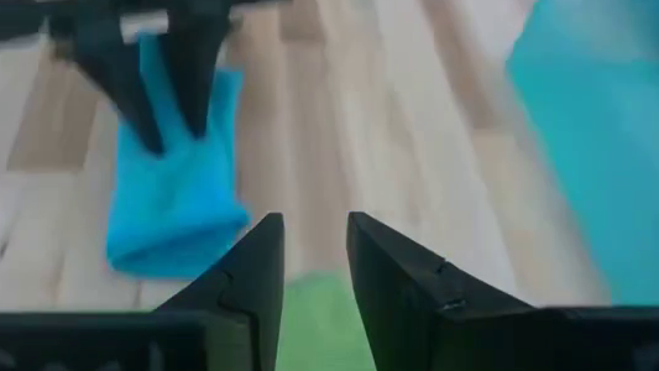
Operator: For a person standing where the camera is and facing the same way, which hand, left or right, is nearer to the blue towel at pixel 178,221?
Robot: Left.
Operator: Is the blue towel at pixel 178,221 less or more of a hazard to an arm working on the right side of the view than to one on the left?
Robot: Less.
